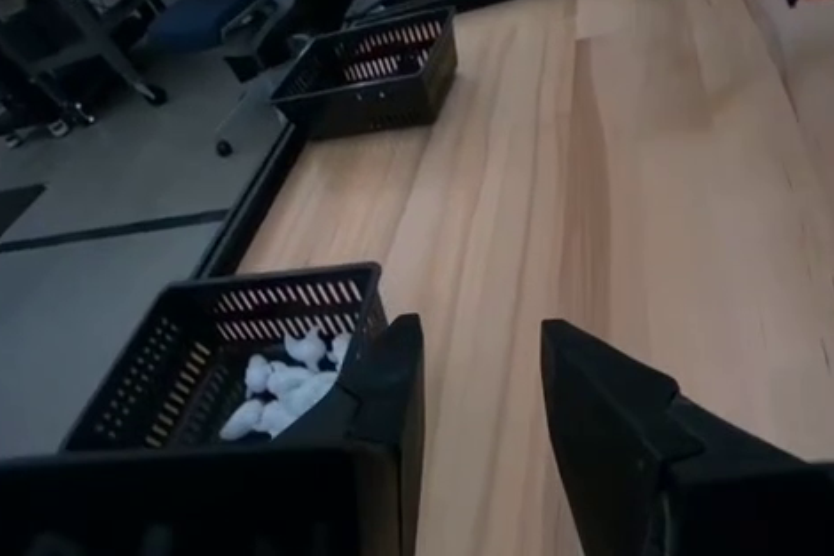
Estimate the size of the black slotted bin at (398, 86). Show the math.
Actual span ≈ 16.2 cm
Edges: (275, 89), (456, 63)
Apparent span = √((456 − 275)² + (89 − 63)²) = 183 px
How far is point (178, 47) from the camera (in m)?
2.112
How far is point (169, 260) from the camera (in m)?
2.042
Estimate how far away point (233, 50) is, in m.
2.181
